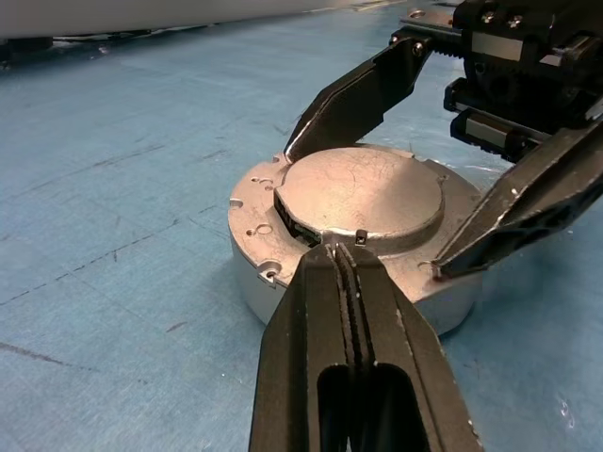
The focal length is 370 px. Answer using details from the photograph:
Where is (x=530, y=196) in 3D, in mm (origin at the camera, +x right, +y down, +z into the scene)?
(62, -9, 99)

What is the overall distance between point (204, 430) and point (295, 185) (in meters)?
0.081

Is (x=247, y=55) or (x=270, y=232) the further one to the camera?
(x=247, y=55)

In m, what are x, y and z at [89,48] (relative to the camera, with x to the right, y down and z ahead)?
(-0.274, -0.233, 0.473)

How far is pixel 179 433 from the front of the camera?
4.01 inches

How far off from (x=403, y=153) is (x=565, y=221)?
7.0 cm

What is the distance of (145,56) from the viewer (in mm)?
443

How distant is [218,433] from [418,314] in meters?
0.069

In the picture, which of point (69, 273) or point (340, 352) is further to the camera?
point (69, 273)

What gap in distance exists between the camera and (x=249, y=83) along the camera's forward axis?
35.9 cm

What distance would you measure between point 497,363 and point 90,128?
289 mm

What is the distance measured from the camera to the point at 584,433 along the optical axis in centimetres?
10.3

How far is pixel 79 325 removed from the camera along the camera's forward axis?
130 mm

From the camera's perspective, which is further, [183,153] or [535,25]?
[183,153]

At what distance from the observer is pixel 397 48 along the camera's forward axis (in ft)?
0.493

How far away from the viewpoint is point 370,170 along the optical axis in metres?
0.136

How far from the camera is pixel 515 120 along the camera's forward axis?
136 millimetres

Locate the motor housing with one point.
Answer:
[284,283]
